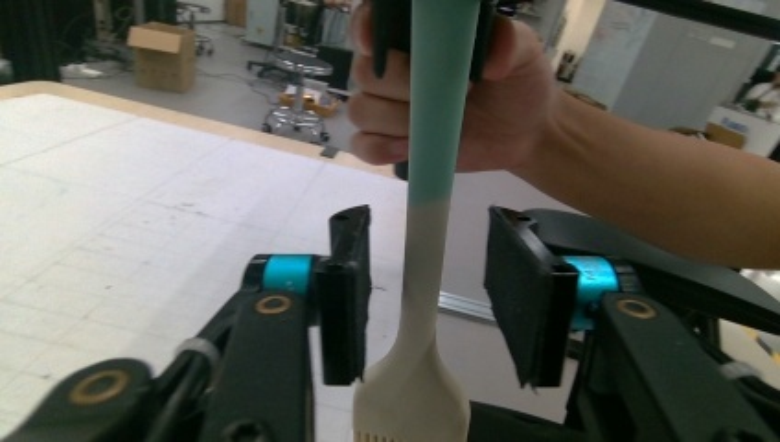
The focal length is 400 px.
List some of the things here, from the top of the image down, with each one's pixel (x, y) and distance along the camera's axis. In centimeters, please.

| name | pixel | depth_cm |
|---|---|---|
| brown cardboard box | [164, 54] | 251.0 |
| rolling stool | [300, 65] | 205.4 |
| gray cabinet | [657, 70] | 357.9 |
| brown cardboard box | [326, 111] | 278.8 |

